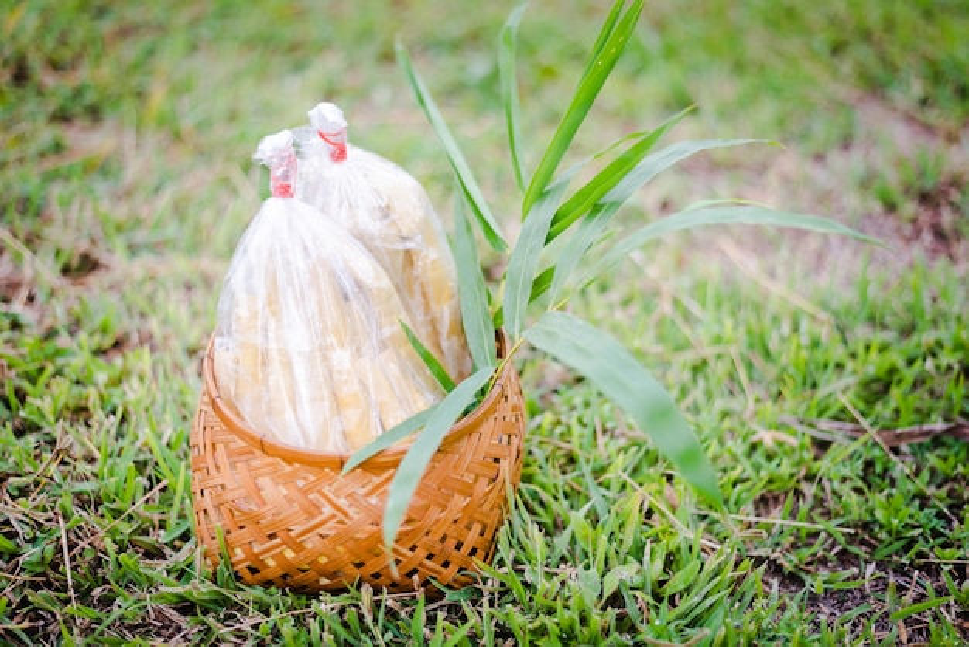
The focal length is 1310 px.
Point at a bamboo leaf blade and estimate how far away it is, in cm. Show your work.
Pixel: (452, 154)
Endpoints: (397, 44), (502, 249)
Size in pixels = √((502 − 397)² + (249 − 44)²) = 230 px
Physical size ≈ 17.0 cm
Depth = focal length × physical size / size in pixels = 1310 × 17.0 / 230 = 96.8 cm
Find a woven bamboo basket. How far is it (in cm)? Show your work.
Pixel: (345, 511)
Endpoints: (197, 505), (516, 486)
Size in pixels = √((516 − 197)² + (505 − 486)²) = 320 px
Physical size ≈ 21.6 cm
Depth = focal length × physical size / size in pixels = 1310 × 21.6 / 320 = 88.4 cm
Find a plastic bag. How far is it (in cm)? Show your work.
Pixel: (311, 328)
Endpoints: (259, 146), (352, 449)
Size in pixels = √((352 − 259)² + (449 − 146)²) = 317 px
Physical size ≈ 21.4 cm
Depth = focal length × physical size / size in pixels = 1310 × 21.4 / 317 = 88.4 cm
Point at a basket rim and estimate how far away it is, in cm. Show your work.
Pixel: (338, 457)
Endpoints: (223, 423), (496, 404)
Size in pixels = √((496 − 223)² + (423 − 404)²) = 274 px
Physical size ≈ 17.9 cm
Depth = focal length × physical size / size in pixels = 1310 × 17.9 / 274 = 85.6 cm
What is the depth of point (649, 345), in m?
1.21
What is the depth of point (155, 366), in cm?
116.1
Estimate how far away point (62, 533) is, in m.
0.97
